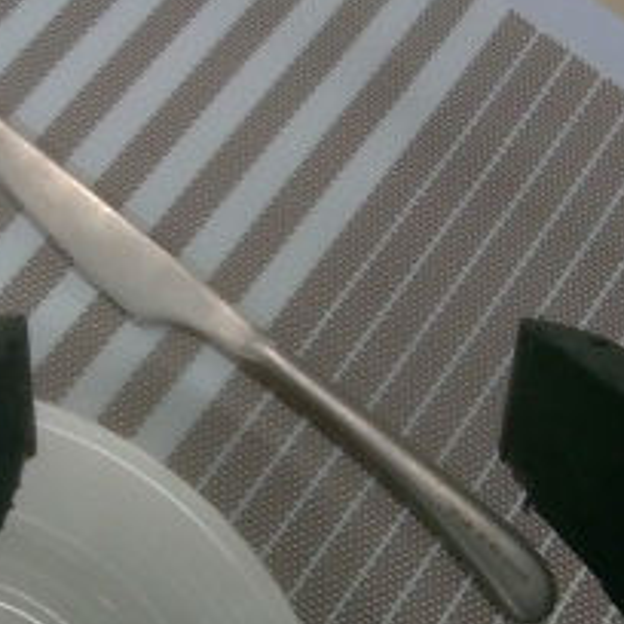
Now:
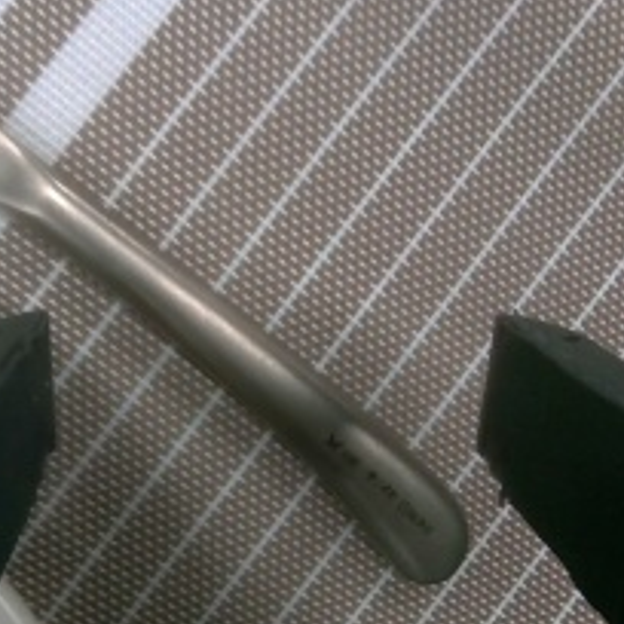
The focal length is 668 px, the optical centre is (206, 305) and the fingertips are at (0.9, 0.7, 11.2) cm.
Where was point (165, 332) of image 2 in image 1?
[336, 438]
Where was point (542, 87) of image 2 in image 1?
[579, 264]
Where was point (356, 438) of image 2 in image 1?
[468, 512]
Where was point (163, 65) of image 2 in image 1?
[330, 273]
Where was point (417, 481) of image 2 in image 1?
[514, 545]
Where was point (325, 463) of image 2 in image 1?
[448, 529]
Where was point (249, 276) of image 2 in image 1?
[388, 402]
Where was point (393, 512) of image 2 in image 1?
[498, 565]
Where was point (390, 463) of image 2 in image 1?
[493, 530]
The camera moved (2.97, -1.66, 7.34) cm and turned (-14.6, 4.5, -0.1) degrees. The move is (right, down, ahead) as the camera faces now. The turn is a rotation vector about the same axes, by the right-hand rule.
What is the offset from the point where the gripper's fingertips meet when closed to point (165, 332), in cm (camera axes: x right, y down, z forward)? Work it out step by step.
Match in image 1: (336, 438)
Lens distortion: small
With the camera's turn undone = (336, 438) rotated by (14.6, -4.5, 0.1) degrees = (280, 266)
Disparity in x = 280 - 165 = 115 px
Pixels from centre = 280 - 206 = 74 px
Depth = (focal length · move right - pixels from centre · move ahead) / disparity = (668 · 2.97 - 74 · 7.34) / 115 = (1983.96 - 543.16) / 115 = 1440.8 / 115 = 12.5 cm
Right of the camera = (x - centre x) · depth / focal length = (165 - 206) · 12.5 / 668 = -0.8 cm
Down from the camera = (y - centre y) · depth / focal length = (332 - 305) · 12.5 / 668 = 0.5 cm
Offset = (right, down, depth) - fingertips = (-0.8, 0.5, 12.5) - (0.9, 0.7, 11.2) = (-1.7, -0.2, 1.3) cm
Is that point where the fingertips would close? maybe
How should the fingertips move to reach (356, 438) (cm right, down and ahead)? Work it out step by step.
Match in image 1: (468, 512)
Lens distortion: small
With the camera's turn undone = (468, 512) rotated by (14.6, -4.5, 0.1) degrees = (399, 333)
Disparity in y = 333 - 438 = -105 px
Pixels from centre = 333 - 305 = 28 px
Depth = (focal length · move down - pixels from centre · move ahead) / disparity = (668 · (-1.66) - 28 · 7.34) / (-105) = (-1108.88 - 205.52) / (-105) = -1314.4 / (-105) = 12.5 cm
Right of the camera = (x - centre x) · depth / focal length = (356 - 206) · 12.5 / 668 = 2.8 cm
Down from the camera = (y - centre y) · depth / focal length = (438 - 305) · 12.5 / 668 = 2.5 cm
Offset = (right, down, depth) - fingertips = (2.8, 2.5, 12.5) - (0.9, 0.7, 11.2) = (1.9, 1.8, 1.3) cm
Is that point where the fingertips would close? no
